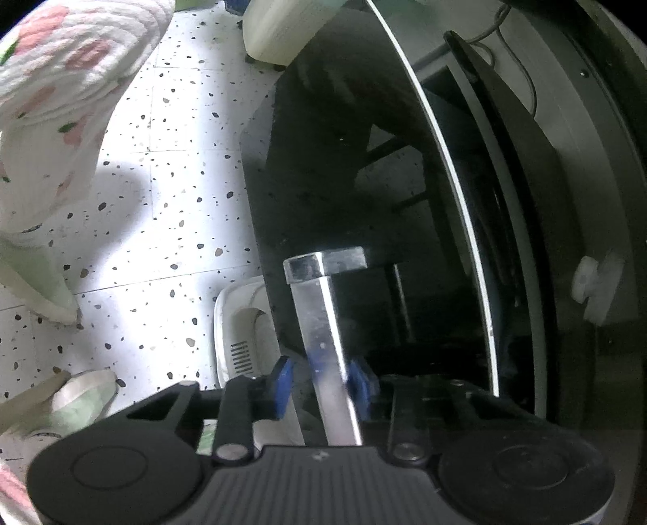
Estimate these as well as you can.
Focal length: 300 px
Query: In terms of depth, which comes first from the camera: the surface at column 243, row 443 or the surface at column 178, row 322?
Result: The surface at column 243, row 443
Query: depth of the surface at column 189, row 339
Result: 59.6 centimeters
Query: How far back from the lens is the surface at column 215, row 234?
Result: 65.9 centimeters
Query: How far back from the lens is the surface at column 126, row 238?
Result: 52.3 centimeters
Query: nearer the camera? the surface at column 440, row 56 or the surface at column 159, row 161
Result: The surface at column 440, row 56
